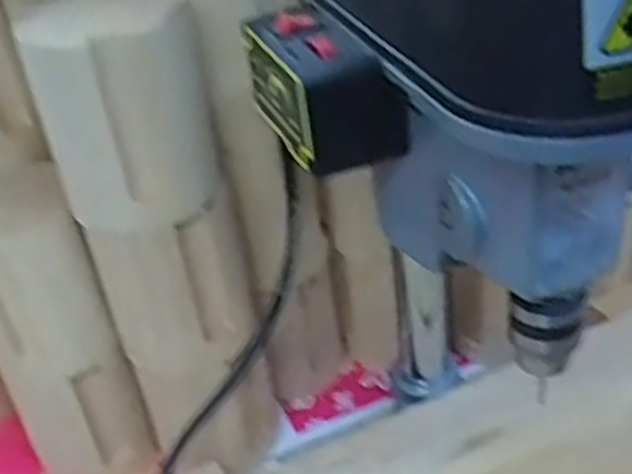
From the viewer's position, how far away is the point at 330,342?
0.592 m

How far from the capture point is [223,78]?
0.438 m

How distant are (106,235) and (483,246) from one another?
0.199 m

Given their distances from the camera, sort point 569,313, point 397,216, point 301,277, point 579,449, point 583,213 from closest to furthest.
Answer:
point 583,213 < point 569,313 < point 397,216 < point 579,449 < point 301,277

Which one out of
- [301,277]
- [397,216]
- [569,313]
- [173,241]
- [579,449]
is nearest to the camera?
[569,313]

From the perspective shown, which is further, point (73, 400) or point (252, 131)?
point (73, 400)

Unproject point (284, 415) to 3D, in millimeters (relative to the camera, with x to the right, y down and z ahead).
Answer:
(-21, 120, 577)

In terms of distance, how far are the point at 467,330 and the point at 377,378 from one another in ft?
0.233

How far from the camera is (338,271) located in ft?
1.881

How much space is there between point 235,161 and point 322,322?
157mm

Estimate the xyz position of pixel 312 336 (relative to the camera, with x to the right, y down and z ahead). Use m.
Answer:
(-0.002, 0.066, 0.566)

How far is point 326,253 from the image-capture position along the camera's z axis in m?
0.550

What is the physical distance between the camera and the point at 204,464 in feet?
1.707

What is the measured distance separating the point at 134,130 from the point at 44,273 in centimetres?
10.3

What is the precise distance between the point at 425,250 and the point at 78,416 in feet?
0.827

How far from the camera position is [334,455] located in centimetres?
50.8

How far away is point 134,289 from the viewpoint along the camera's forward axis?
1.481ft

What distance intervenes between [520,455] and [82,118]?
29.5 cm

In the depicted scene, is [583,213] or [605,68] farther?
[583,213]

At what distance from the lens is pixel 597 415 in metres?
0.491

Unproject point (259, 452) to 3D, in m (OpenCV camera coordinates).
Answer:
(-0.036, 0.137, 0.544)

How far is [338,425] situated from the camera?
21.95 inches

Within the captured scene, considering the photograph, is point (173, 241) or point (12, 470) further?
point (12, 470)
